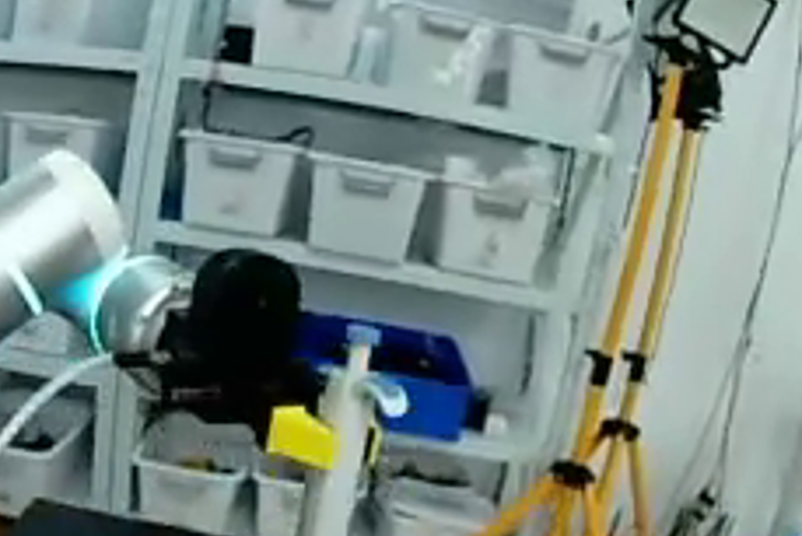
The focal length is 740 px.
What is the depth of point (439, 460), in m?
2.402
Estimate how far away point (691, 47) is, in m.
1.488
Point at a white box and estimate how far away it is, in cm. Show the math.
Position in the image: (243, 190)
Edges: (187, 176), (291, 193)
Size in the image = √((291 - 187)² + (193 - 176)²) = 105 px
Real size ≈ 25.7 cm
Depth = focal length · real size / size in the image = 740 · 25.7 / 105 = 181.1 cm
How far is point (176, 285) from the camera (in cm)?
52.8
